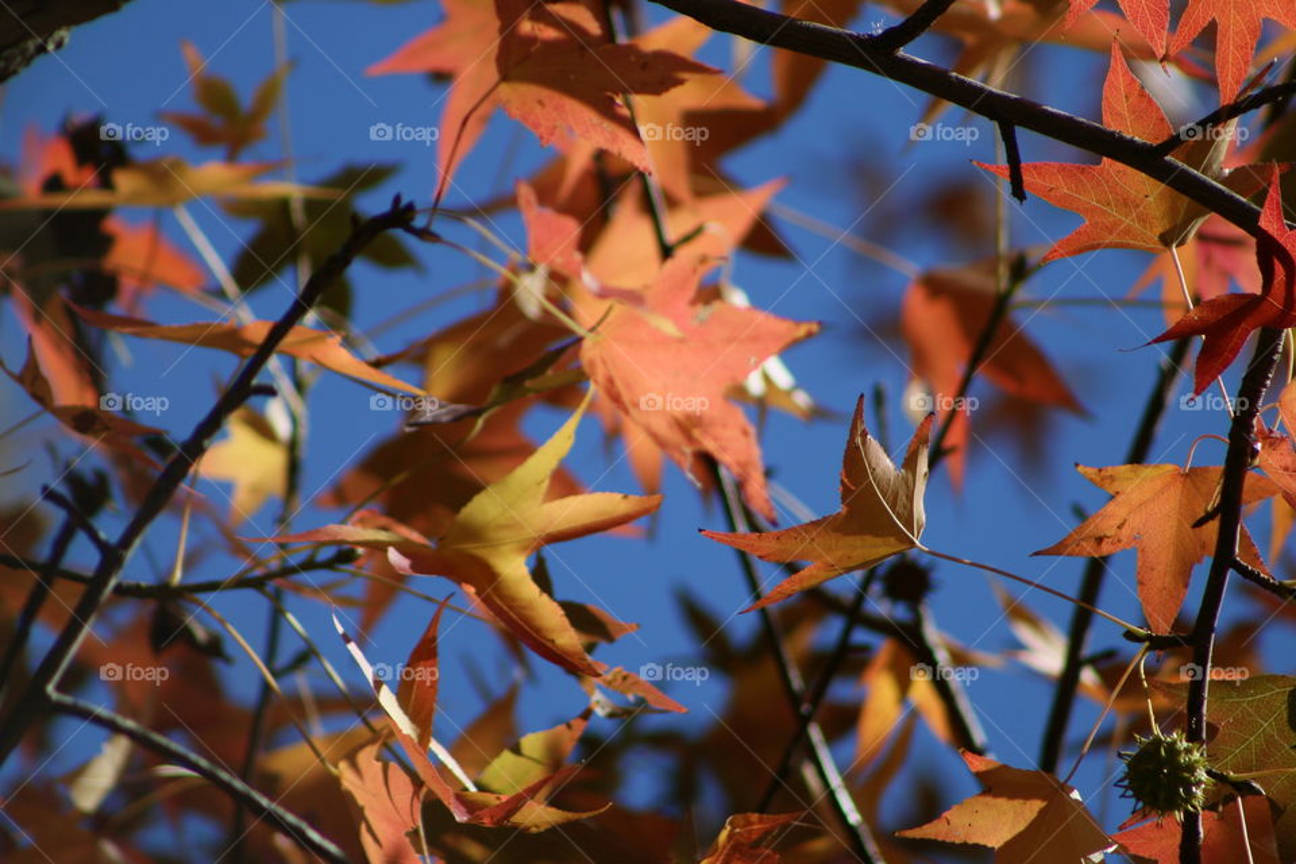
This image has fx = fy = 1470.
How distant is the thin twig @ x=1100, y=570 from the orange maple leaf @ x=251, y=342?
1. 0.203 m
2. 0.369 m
2
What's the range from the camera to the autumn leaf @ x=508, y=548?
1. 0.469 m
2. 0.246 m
1
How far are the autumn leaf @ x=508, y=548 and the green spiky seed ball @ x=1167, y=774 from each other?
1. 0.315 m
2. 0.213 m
2
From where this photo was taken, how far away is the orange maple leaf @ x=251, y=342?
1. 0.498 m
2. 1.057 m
1
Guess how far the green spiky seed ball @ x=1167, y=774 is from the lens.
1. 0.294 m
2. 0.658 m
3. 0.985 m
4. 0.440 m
4
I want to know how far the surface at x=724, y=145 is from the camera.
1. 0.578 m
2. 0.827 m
2
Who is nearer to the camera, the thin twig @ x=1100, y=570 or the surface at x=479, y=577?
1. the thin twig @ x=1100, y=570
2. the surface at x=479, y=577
2
